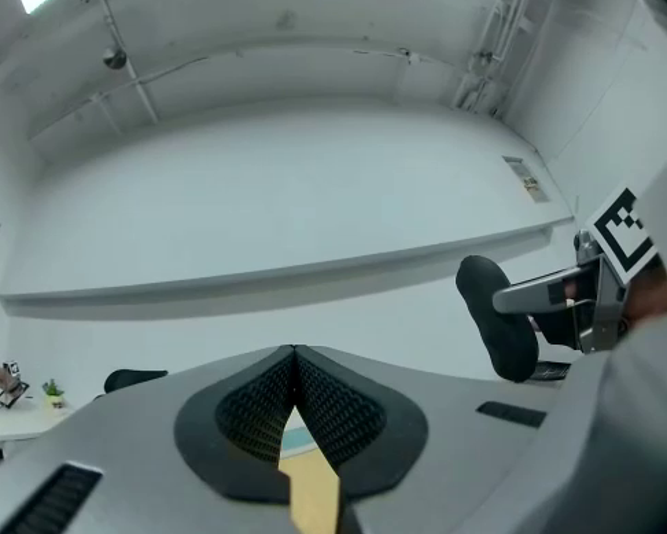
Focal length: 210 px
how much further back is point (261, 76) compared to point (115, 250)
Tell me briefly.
0.43 meters.
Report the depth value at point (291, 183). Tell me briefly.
Depth: 1.10 meters.
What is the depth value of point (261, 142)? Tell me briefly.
Approximately 1.20 meters.
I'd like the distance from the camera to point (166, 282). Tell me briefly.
Looks like 0.79 meters.
